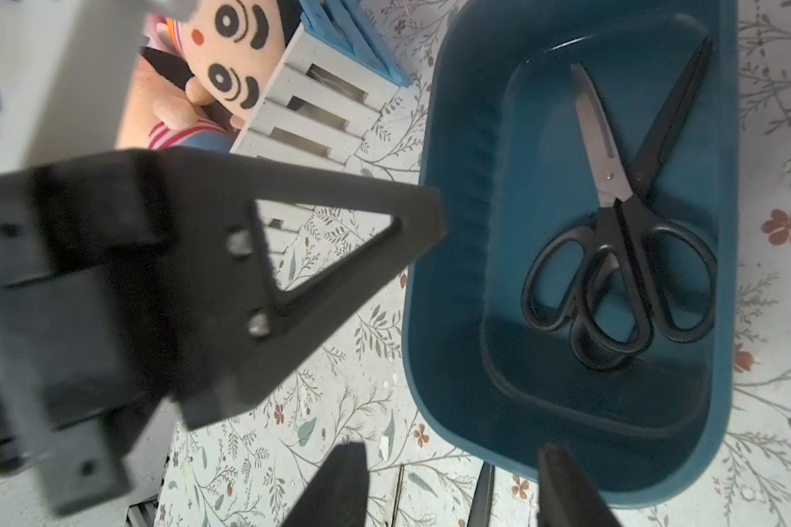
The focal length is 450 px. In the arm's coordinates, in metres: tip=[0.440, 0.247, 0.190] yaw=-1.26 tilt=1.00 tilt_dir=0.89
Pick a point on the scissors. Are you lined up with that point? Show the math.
Scissors: pixel (623, 227)
Going straight down, the gripper lands at: (676, 419)
Gap right in the picture ~ -0.011 m
Gap up in the picture ~ 0.091 m
Picture right, in the arm's axes = (cos(yaw), sin(yaw)) = (cos(-1.26), sin(-1.26)) = (0.306, -0.952)
Picture up, in the arm's axes = (-sin(yaw), cos(yaw)) = (0.952, 0.306)
Move = gap right * picture right + gap up * picture up = -0.011 * (0.306, -0.952) + 0.091 * (0.952, 0.306) = (0.083, 0.038) m
New position = tip + move = (0.440, 0.247) + (0.083, 0.038) = (0.523, 0.285) m
Distance to move = sqrt(0.083**2 + 0.038**2) = 0.091 m
Lined up (within 0.02 m)? 0.091 >= 0.02, so no
